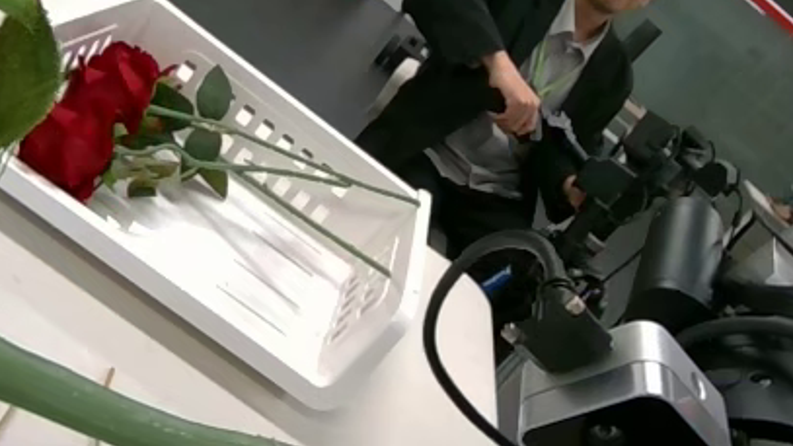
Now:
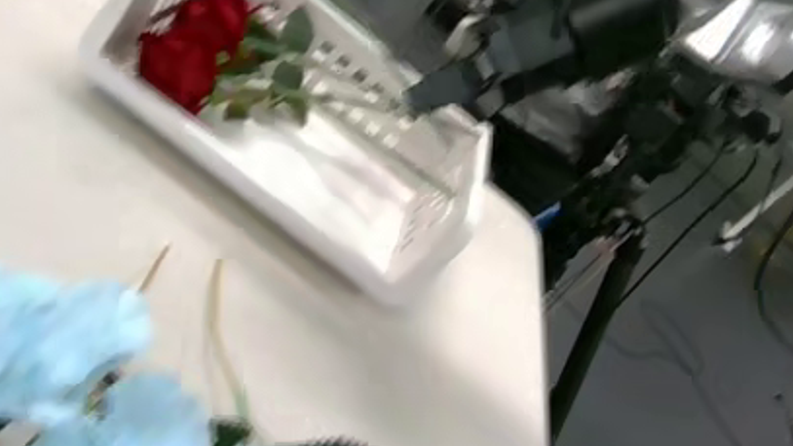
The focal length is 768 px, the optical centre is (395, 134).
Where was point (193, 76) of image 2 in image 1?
[86, 153]
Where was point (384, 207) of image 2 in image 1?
[315, 288]
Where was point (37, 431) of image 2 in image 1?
out of view
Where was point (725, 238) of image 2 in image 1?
hidden
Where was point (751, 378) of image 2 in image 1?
hidden
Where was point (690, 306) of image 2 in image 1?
hidden
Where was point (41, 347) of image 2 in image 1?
out of view
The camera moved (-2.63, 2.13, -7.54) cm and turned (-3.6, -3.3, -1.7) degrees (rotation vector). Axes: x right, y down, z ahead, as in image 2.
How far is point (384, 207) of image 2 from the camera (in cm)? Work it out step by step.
In image 1: (315, 288)
Lens distortion: small
Corrected for the turn = (315, 288) rotated by (3.6, 3.3, 1.7) degrees = (356, 236)
Parallax in y = 236 - 207 = 29 px
Pixels from centre = 236 - 134 = 102 px
Depth = (focal length · move down - pixels from centre · move ahead) / parallax = (768 · 2.13 - 102 · (-7.54)) / 29 = (1635.84 - (-769.08)) / 29 = 2404.92 / 29 = 82.9 cm
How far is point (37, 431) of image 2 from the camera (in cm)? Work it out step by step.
In image 1: out of view, so can't triangulate
Depth ≈ 32.5 cm
